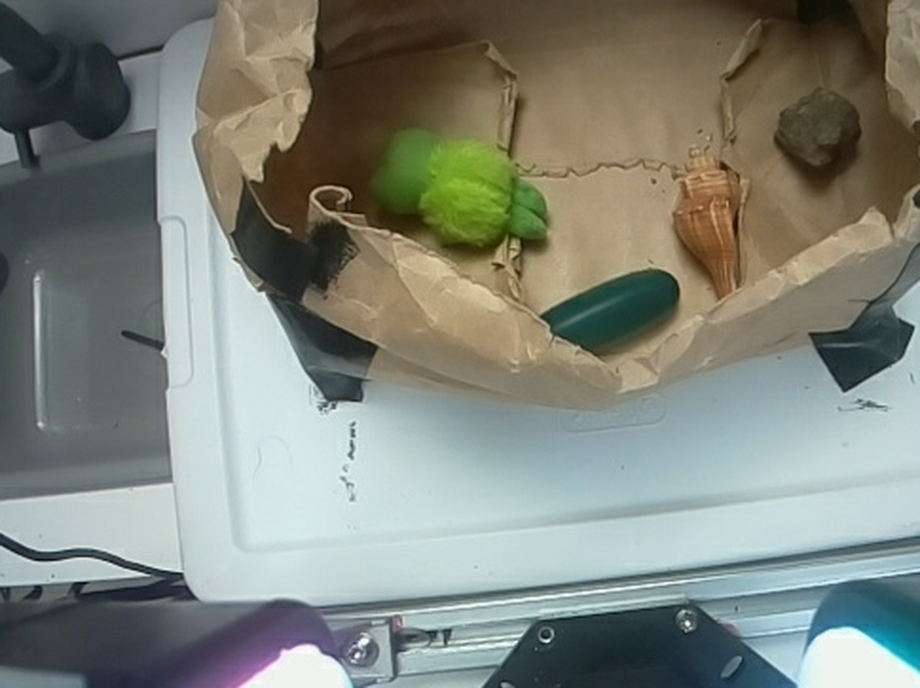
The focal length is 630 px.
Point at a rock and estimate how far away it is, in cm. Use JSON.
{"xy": [816, 131], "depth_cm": 27.3}
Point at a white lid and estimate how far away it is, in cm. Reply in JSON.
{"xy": [600, 470], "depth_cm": 28.7}
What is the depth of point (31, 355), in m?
0.33
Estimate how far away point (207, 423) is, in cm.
29.3
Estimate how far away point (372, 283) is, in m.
0.17
